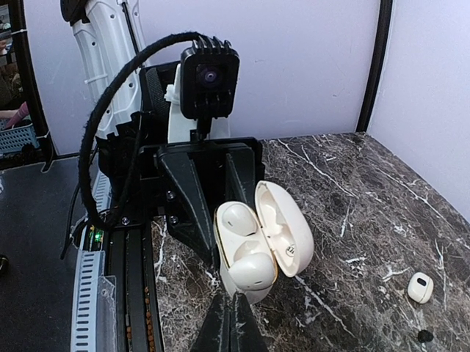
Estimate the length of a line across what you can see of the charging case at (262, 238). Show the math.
Real size: about 4.4 cm
Edges: (220, 264), (302, 215)
Size in the image = sqrt((302 - 220)^2 + (264 - 215)^2) = 96 px
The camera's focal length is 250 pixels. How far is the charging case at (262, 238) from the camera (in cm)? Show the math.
Depth = focal length * real size / size in the image = 250 * 4.4 / 96 = 11.5 cm
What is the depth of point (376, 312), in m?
0.286
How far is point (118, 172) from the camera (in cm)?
41.4
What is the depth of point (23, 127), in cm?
56.5
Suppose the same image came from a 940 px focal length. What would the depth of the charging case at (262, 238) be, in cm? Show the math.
Depth = focal length * real size / size in the image = 940 * 4.4 / 96 = 43.1 cm
